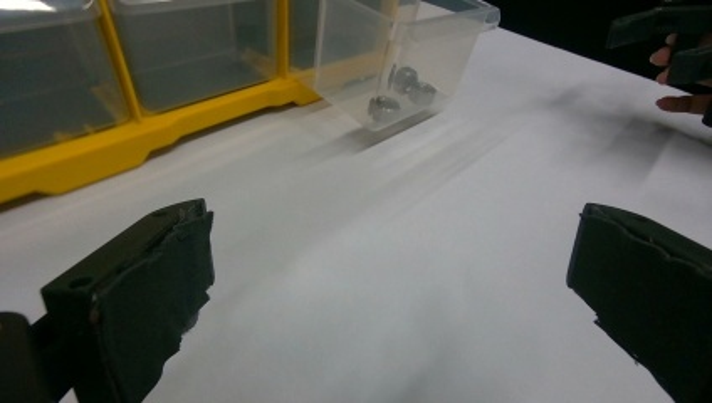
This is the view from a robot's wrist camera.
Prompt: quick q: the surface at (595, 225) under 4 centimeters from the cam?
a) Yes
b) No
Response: b) No

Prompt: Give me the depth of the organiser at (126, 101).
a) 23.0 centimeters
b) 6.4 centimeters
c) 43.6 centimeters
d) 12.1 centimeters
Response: a) 23.0 centimeters

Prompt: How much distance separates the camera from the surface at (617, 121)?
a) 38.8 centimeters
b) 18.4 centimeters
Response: a) 38.8 centimeters

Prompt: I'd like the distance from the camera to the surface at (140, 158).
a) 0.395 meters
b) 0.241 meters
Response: b) 0.241 meters

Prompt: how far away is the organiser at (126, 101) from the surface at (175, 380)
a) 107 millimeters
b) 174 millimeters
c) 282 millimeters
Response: b) 174 millimeters

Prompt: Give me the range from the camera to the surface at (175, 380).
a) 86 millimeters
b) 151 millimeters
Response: b) 151 millimeters

